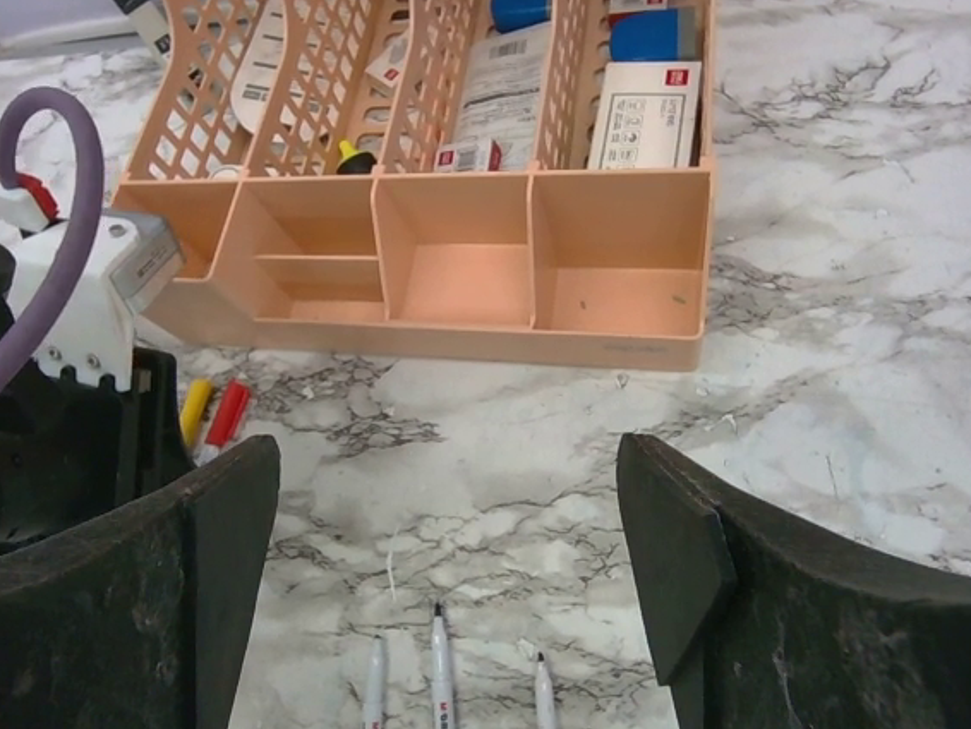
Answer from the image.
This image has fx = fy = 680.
Viewed from the camera, which direction does the blue cap seen at 656,35 move if it trades places with the pen seen at 443,669: left or right? Format: JSON
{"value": "left"}

If something were placed exactly halfway between the blue cap seen at 656,35 and the pen seen at 443,669, would it appear to the left of the blue cap seen at 656,35? Format: JSON
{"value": "yes"}

